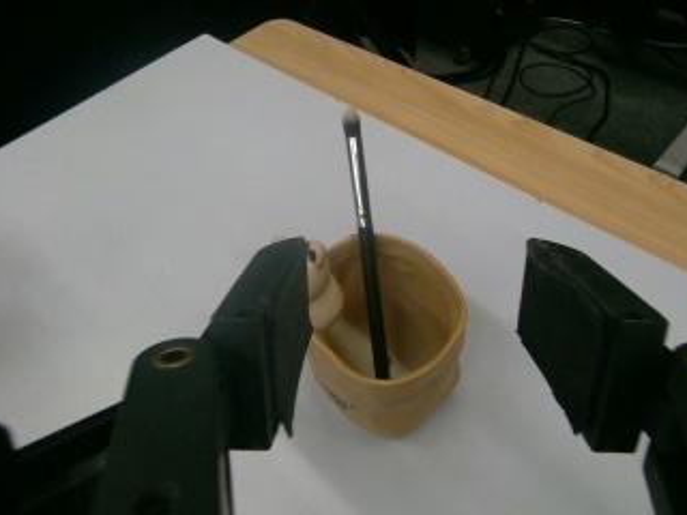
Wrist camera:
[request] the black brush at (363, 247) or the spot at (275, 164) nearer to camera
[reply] The black brush at (363, 247)
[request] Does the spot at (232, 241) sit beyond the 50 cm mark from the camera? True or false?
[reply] False
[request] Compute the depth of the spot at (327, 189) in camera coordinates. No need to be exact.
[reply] About 35 cm
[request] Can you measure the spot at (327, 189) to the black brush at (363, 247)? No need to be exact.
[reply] About 15 cm
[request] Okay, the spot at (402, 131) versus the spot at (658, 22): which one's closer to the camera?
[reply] The spot at (402, 131)
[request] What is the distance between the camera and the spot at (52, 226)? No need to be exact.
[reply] About 37 cm
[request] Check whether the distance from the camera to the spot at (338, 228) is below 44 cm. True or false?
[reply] True
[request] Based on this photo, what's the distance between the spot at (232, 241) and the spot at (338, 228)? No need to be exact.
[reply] About 7 cm
